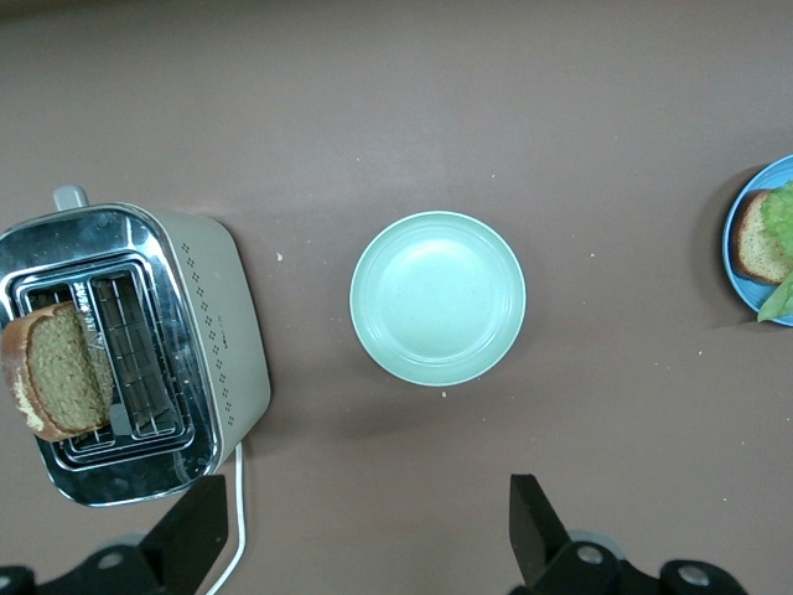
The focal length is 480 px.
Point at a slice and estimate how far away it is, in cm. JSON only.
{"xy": [51, 371], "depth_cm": 36.1}
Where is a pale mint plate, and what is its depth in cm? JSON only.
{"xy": [439, 288], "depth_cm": 55.6}
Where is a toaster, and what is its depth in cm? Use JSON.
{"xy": [155, 282], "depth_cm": 37.9}
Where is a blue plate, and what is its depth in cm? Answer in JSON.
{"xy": [758, 296], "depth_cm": 55.2}
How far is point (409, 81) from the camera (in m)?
0.537
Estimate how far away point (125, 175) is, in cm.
54.8
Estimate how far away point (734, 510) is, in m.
0.595
